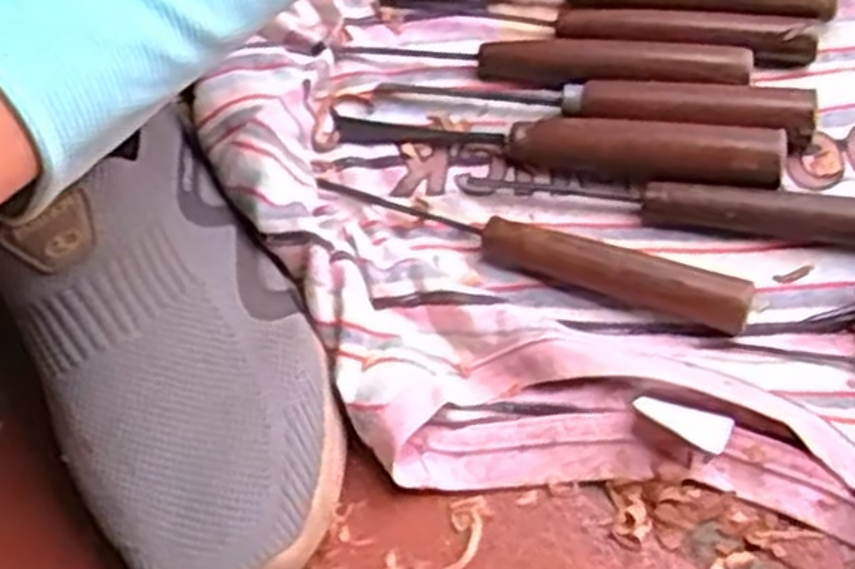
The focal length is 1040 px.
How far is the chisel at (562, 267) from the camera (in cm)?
38.9
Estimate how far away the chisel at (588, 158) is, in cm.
40.1
